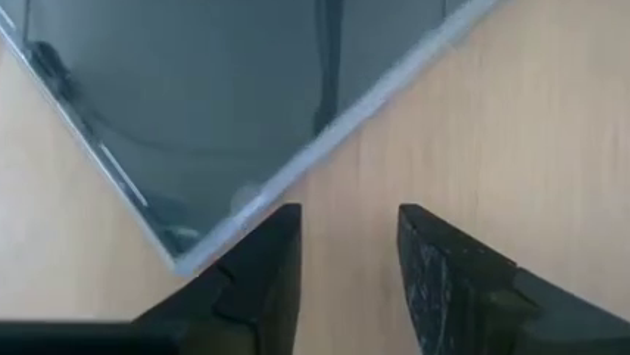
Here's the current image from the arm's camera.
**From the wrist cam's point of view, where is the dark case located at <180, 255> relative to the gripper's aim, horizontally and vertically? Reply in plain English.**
The sideways and vertical offset from the gripper's axis to the dark case located at <180, 255> is 1.7 inches left and 0.5 inches down.

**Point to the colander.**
This photo doesn't show any colander.

